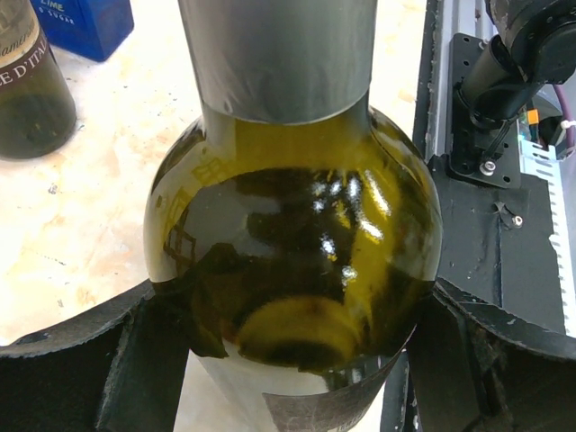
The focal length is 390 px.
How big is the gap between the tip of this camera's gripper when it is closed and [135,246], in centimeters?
16.9

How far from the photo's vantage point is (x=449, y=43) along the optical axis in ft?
1.415

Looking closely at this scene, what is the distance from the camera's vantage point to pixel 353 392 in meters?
0.101

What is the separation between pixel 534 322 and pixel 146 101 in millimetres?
361

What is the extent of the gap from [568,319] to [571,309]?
1.1cm

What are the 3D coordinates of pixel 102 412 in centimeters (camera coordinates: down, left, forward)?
(3.7, 3.5, 7.3)

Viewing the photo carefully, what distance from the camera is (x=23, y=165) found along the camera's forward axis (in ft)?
0.952

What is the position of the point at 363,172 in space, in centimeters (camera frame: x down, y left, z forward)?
(-0.9, -1.5, 7.9)

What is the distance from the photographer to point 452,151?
0.352 m

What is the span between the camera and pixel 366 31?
2.52 inches

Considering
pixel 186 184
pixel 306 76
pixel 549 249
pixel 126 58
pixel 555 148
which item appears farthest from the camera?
pixel 555 148

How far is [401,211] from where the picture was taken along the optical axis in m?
0.085

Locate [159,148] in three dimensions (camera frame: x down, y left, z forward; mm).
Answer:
(-54, 103, 315)

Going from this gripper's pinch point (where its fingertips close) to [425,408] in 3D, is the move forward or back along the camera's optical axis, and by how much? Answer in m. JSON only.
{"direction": "back", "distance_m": 0.038}

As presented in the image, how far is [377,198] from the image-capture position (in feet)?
0.266

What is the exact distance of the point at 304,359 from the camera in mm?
86

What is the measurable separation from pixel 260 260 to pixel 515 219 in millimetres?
322

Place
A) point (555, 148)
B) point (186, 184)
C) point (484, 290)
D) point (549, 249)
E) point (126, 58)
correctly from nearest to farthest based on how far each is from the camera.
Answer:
point (186, 184) < point (484, 290) < point (549, 249) < point (126, 58) < point (555, 148)

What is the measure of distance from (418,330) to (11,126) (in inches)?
10.98

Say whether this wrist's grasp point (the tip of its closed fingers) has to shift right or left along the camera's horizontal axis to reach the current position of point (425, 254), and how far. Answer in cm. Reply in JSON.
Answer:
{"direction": "right", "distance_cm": 2.9}

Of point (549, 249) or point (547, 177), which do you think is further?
point (547, 177)

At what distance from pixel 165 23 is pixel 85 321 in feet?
1.208

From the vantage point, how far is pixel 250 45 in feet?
0.199

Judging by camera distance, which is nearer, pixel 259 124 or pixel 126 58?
pixel 259 124

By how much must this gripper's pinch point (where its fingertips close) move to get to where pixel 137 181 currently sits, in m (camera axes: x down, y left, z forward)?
(-0.046, 0.119, 0.150)

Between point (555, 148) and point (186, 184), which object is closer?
point (186, 184)

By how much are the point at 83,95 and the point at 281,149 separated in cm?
31.8
